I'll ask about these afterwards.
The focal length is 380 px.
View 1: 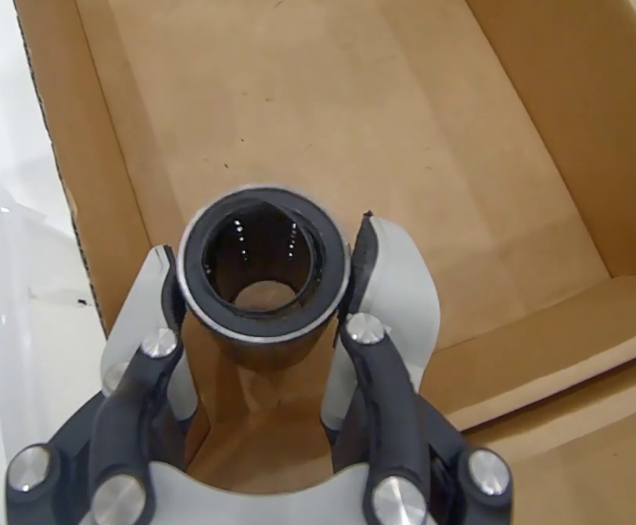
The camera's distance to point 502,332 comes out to 0.17 meters.
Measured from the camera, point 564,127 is 0.17 meters away.
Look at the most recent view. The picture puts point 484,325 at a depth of 0.18 meters.
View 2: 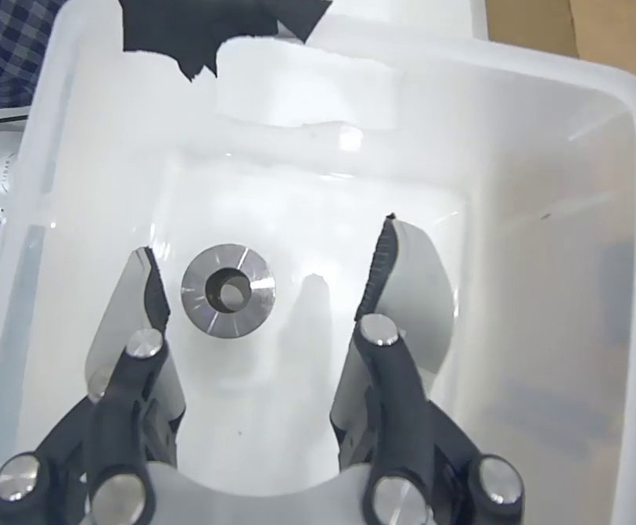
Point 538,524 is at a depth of 0.13 meters.
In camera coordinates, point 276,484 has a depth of 0.19 meters.
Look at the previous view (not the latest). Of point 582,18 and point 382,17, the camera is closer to point 582,18.
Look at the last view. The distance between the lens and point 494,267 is 0.19 meters.
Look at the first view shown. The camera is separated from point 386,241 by 0.11 meters.
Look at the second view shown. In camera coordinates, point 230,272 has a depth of 0.15 meters.
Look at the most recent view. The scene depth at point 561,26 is 0.16 meters.
